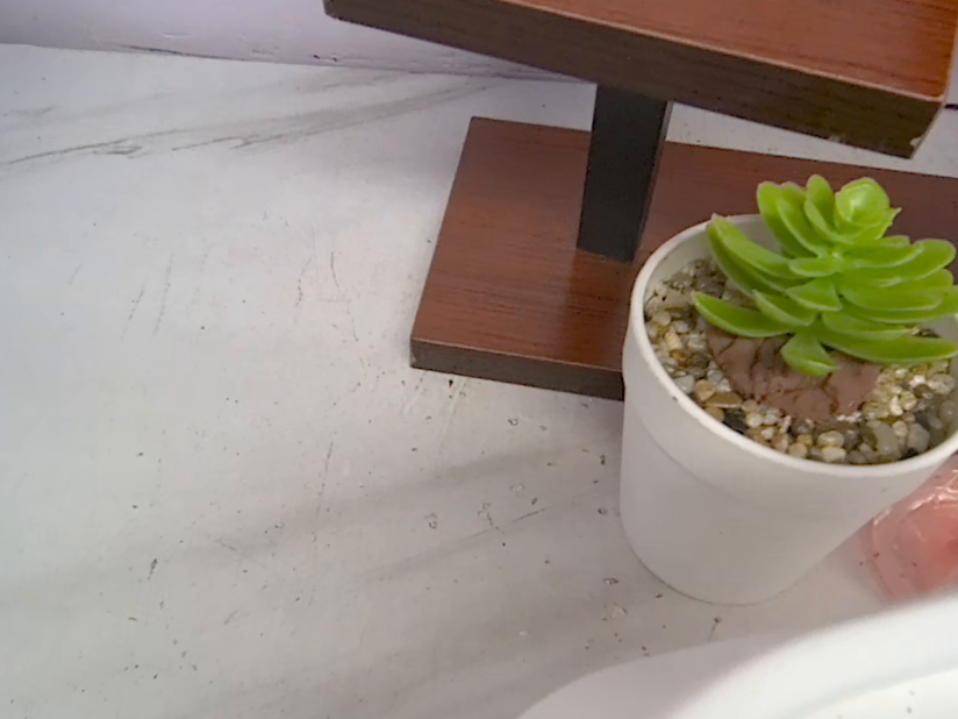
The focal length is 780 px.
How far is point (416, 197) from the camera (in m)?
0.386
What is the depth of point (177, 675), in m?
0.248
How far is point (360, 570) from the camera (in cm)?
27.0
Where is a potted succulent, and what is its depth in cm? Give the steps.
Position in the image: (807, 371)
Opposite edges: (671, 240), (880, 511)
Span in the image = √((880 - 671)² + (511 - 240)²) = 342 px
True span ≈ 9.0 cm
Distance from the camera = focal length × true span / span in the image = 780 × 9.0 / 342 = 20.5 cm
